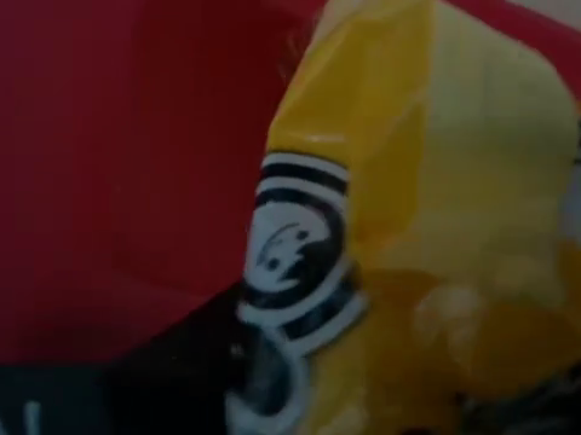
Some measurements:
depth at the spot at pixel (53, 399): 0.04 m
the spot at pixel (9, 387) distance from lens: 0.03 m
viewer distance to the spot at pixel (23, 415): 0.04 m
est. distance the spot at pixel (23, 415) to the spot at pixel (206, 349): 0.03 m
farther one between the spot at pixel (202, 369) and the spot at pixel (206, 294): The spot at pixel (206, 294)
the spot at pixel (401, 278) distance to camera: 0.06 m
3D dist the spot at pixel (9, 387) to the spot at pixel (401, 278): 0.05 m
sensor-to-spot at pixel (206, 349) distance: 0.06 m
